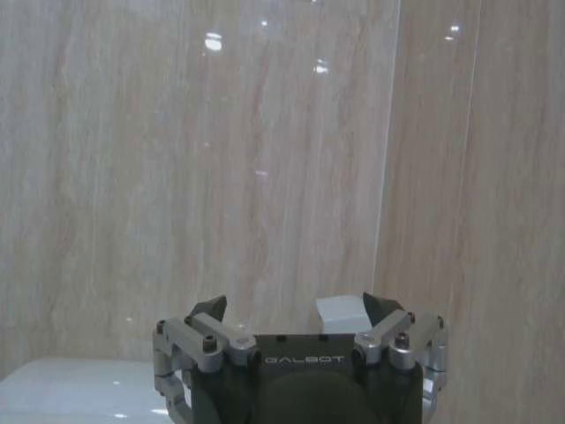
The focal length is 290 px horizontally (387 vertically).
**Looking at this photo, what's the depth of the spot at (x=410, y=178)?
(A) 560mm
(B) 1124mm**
A

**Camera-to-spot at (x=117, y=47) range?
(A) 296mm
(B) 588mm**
B

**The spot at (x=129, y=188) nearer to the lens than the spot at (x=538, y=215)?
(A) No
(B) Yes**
A

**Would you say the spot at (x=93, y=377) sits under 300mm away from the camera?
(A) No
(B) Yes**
A

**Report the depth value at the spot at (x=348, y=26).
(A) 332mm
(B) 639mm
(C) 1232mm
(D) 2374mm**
B

